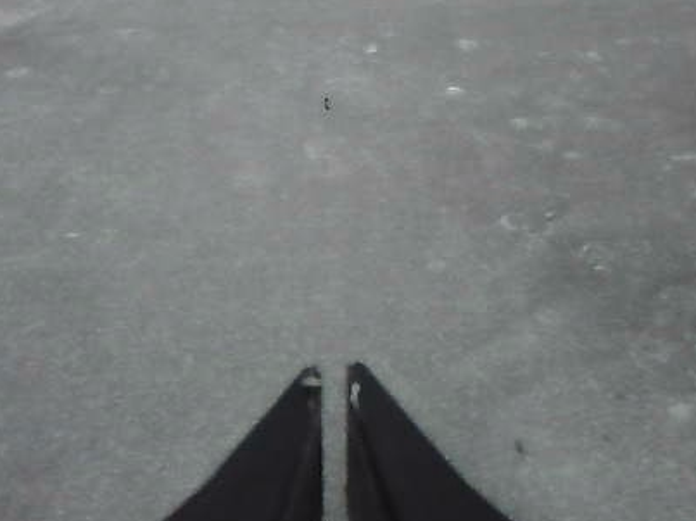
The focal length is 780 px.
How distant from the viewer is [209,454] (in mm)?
266

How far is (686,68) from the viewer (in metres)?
0.48

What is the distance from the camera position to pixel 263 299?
327 mm

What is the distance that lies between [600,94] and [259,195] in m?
0.22

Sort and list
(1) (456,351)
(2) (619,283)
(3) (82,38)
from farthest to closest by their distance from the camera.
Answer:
(3) (82,38) → (2) (619,283) → (1) (456,351)

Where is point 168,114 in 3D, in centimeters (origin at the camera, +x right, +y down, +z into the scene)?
(-10.8, -8.8, 46.5)

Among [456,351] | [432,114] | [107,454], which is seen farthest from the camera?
[432,114]

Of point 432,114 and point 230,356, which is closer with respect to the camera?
point 230,356

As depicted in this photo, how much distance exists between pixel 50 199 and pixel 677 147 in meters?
0.32

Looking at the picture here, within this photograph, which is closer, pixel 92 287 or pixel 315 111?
pixel 92 287

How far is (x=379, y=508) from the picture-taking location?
8.9 cm

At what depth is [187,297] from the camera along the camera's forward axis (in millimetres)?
330

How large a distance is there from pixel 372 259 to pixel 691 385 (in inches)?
5.27

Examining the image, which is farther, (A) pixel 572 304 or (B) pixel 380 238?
(B) pixel 380 238

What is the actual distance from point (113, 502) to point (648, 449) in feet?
0.56

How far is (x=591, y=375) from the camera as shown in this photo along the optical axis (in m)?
0.29

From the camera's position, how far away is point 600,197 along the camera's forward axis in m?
0.38

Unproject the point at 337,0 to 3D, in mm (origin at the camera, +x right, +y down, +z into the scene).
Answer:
(-8, -206, 609)

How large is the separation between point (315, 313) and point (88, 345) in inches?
3.52

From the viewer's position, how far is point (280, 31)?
563 millimetres

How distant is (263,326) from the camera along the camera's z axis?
12.38 inches

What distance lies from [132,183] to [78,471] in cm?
17.9

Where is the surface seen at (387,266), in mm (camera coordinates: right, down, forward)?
(17, 3, 341)
